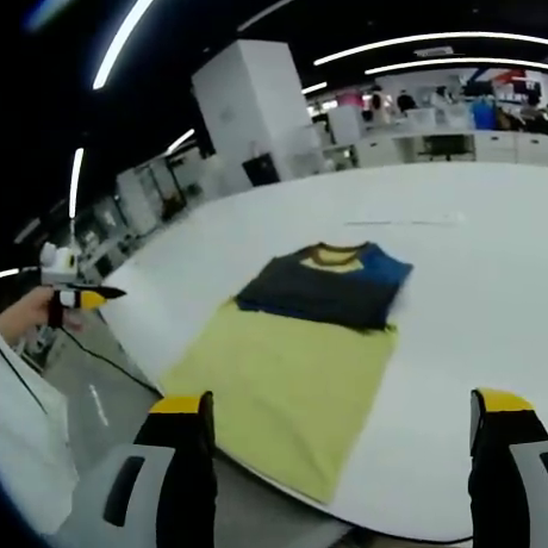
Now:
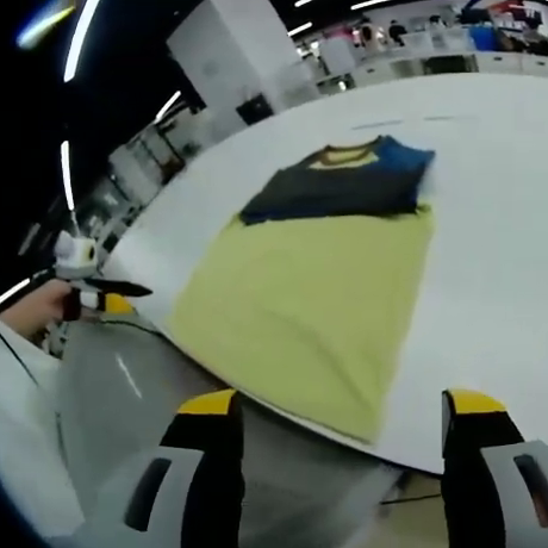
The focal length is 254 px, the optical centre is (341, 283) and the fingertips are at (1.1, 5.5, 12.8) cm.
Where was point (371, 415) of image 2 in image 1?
[328, 484]
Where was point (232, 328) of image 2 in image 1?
[224, 405]
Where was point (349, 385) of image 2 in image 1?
[313, 462]
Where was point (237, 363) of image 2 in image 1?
[224, 432]
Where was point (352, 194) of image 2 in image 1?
[334, 302]
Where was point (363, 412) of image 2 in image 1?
[322, 482]
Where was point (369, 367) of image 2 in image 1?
[330, 452]
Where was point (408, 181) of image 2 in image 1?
[382, 297]
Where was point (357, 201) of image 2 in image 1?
[338, 311]
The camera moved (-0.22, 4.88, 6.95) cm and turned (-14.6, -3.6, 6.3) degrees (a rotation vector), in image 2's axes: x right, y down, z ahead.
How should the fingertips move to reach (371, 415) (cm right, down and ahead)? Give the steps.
Same point in image 1: (328, 484)
Lens distortion: too large to triangulate
Depth by eye ≈ 16.6 cm
Right of the camera ≈ 2.2 cm
Down from the camera ≈ 9.6 cm
Offset = (right, down, depth) - fingertips = (2.2, 9.6, 16.6) - (1.1, 5.5, 12.8) = (1.1, 4.1, 3.8) cm
Would closing now pinch that exact spot? no
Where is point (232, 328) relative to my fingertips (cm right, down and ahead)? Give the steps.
Same point in image 1: (224, 405)
Lens distortion: too large to triangulate
Depth by eye ≈ 27.5 cm
Right of the camera ≈ -12.7 cm
Down from the camera ≈ 5.2 cm
Offset = (right, down, depth) - fingertips = (-12.7, 5.2, 27.5) - (1.1, 5.5, 12.8) = (-13.8, -0.3, 14.7) cm
Would closing now pinch that exact spot? no
